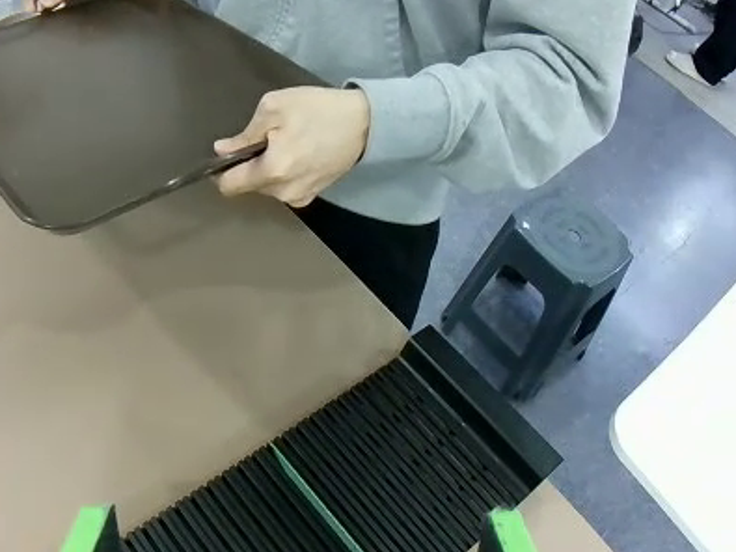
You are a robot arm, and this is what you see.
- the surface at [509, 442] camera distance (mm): 568
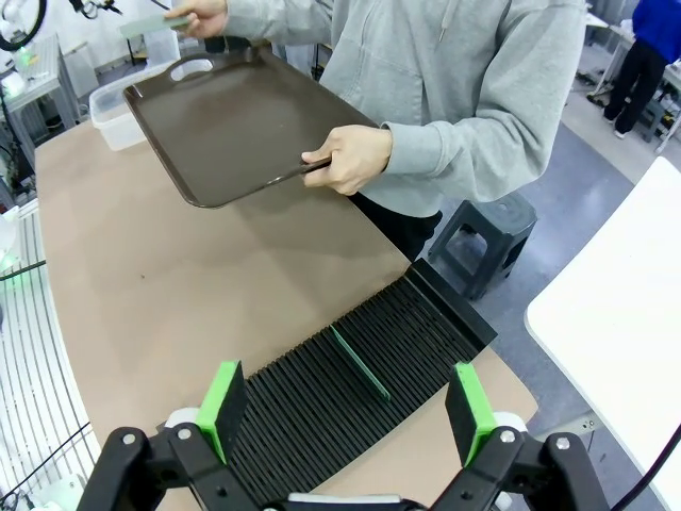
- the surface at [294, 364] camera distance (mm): 524
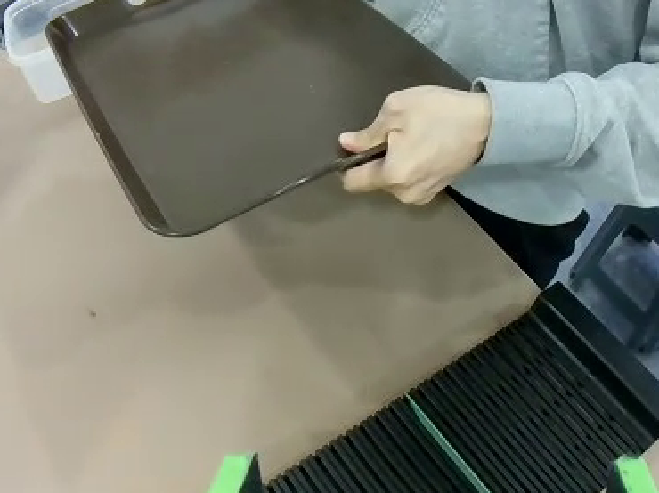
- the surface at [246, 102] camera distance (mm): 579
